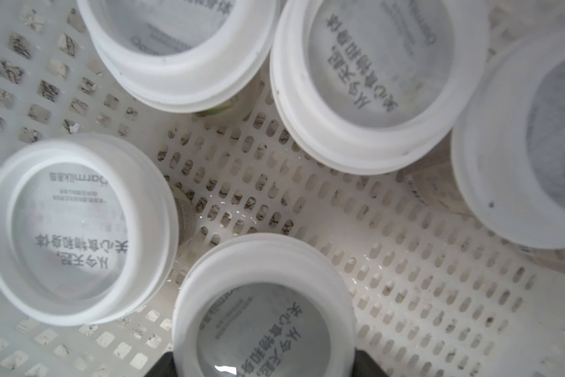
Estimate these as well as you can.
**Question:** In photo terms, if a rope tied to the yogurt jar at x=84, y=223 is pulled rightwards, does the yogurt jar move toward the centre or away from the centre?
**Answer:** Toward the centre

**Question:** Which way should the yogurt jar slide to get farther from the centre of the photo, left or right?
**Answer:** Left

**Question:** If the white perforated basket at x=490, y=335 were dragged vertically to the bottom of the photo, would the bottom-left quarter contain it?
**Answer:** No

